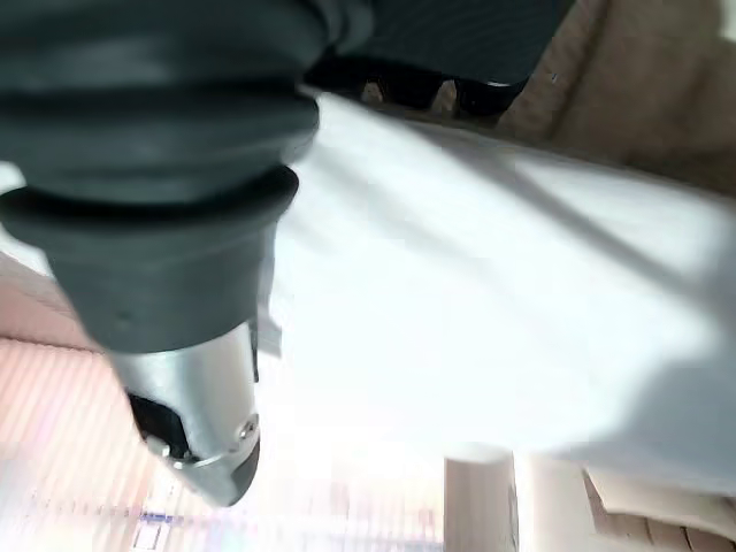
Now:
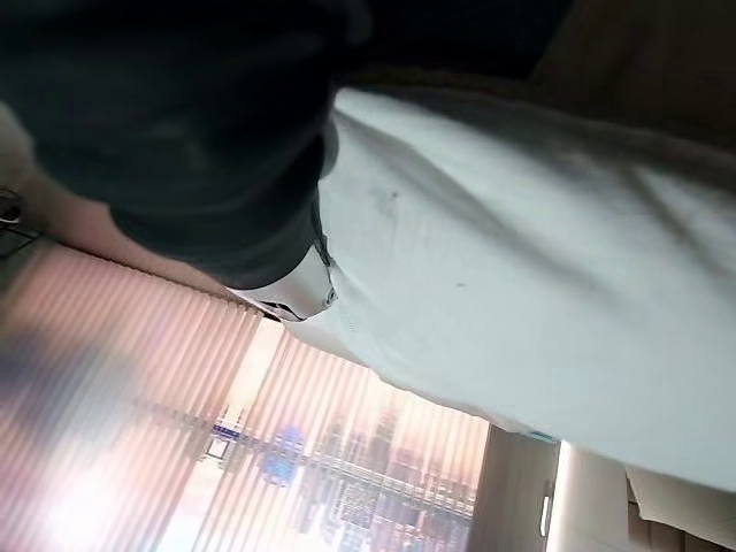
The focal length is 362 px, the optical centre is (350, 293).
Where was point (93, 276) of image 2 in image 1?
out of view
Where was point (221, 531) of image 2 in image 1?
out of view
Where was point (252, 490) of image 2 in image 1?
out of view
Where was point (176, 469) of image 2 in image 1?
out of view
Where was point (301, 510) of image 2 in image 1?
out of view
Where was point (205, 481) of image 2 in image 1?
out of view
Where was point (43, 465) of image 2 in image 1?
out of view
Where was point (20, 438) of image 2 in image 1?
out of view
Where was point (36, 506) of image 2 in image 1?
out of view
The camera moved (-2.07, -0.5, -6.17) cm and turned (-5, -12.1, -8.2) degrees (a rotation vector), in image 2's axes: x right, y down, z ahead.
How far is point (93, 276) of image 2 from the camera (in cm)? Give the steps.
Same point in image 1: out of view, so can't triangulate
Depth ≈ 174.3 cm
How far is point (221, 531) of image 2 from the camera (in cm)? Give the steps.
Same point in image 1: out of view, so can't triangulate
Depth ≈ 143.2 cm
